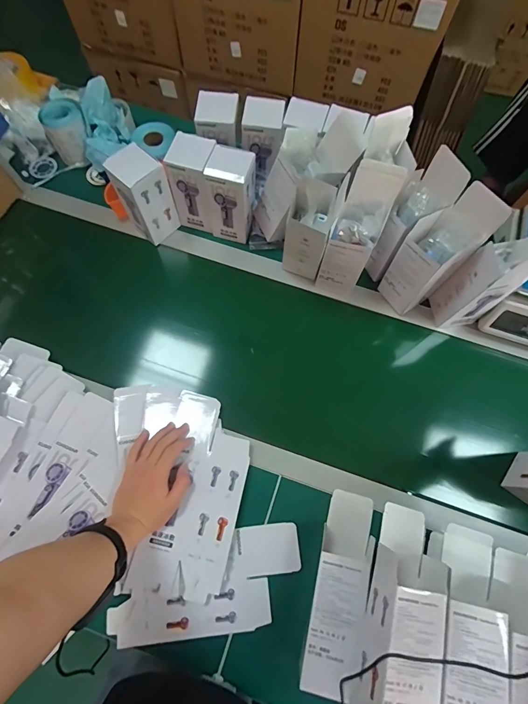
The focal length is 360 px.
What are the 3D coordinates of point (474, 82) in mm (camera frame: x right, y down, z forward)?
(581, -745, 987)

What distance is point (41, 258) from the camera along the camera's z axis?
0.85 m

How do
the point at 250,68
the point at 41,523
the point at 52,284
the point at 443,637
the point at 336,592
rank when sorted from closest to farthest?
the point at 443,637, the point at 336,592, the point at 41,523, the point at 52,284, the point at 250,68

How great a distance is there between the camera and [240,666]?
1.696 feet

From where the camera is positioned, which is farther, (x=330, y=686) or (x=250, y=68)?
(x=250, y=68)

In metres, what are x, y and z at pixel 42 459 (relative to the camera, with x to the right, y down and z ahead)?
(-0.351, 0.171, 0.566)

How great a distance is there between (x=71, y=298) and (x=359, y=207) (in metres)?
0.75

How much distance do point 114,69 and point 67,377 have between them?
1.29 meters

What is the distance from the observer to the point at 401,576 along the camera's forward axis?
1.575 feet

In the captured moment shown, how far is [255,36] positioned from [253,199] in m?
0.71

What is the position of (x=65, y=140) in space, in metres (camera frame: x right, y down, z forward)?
(-0.410, -0.438, 0.737)

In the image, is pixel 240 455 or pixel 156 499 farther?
pixel 240 455

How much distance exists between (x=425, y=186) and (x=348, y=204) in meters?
0.13

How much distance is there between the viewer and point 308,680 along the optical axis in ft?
1.49

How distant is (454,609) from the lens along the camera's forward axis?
1.406 feet

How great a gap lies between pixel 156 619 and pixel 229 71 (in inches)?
56.91

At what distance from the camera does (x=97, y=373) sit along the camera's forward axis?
1.01 m

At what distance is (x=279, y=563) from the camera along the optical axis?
554 mm

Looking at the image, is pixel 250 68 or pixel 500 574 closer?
pixel 500 574

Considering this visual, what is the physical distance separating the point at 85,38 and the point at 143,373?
1.17 m

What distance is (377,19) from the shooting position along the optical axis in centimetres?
92.4

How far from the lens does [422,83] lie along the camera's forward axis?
1041 mm

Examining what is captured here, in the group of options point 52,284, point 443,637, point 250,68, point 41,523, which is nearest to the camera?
point 443,637
